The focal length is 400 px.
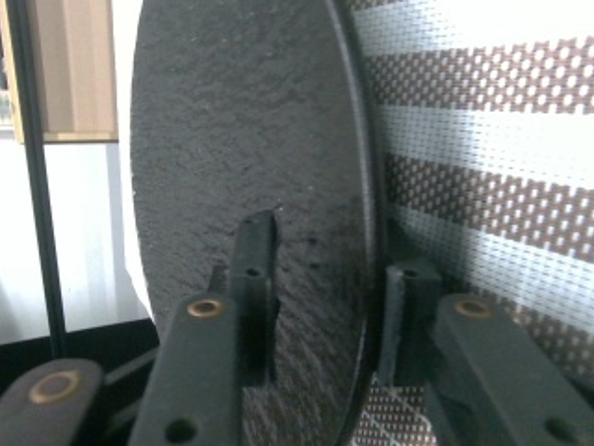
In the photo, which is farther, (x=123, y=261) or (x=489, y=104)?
(x=123, y=261)

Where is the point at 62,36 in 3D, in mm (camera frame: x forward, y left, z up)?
(1185, 721, 573)

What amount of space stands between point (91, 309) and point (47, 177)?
58.6 cm

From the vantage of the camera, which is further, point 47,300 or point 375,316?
point 47,300

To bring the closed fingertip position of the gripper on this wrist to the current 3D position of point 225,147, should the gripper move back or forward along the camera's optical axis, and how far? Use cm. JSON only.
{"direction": "forward", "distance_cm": 3.7}

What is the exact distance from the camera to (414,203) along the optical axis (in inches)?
3.73

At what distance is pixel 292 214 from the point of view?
0.338ft

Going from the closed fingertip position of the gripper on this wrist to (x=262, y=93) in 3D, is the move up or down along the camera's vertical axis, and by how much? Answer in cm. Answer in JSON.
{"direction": "up", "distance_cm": 4.3}

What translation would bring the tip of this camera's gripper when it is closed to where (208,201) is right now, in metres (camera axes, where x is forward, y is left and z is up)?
(0.059, 0.041, 0.017)

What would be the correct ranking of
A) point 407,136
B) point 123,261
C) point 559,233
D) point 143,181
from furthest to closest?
point 123,261 > point 143,181 > point 407,136 > point 559,233

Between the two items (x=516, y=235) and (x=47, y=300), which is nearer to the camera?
(x=516, y=235)

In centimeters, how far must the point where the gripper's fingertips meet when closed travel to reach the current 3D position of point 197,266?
9.3

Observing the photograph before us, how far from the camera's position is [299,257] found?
0.330ft

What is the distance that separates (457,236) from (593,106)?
0.033 m

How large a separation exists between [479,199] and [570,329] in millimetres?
27

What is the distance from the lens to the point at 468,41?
0.080 metres

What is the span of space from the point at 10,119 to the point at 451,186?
148.1cm

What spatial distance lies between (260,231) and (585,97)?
6.5 cm

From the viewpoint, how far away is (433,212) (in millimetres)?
91

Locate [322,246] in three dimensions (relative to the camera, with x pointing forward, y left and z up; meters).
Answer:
(0.089, -0.005, -0.005)

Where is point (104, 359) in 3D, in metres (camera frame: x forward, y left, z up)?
(1.172, 0.578, -0.410)

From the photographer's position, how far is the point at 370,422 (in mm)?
116

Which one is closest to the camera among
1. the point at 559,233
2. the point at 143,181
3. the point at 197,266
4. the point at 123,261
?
the point at 559,233

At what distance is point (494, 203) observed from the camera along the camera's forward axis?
0.079 m

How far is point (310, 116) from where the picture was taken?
88 millimetres

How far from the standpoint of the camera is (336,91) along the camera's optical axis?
0.074m

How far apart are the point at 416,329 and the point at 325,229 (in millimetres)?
28
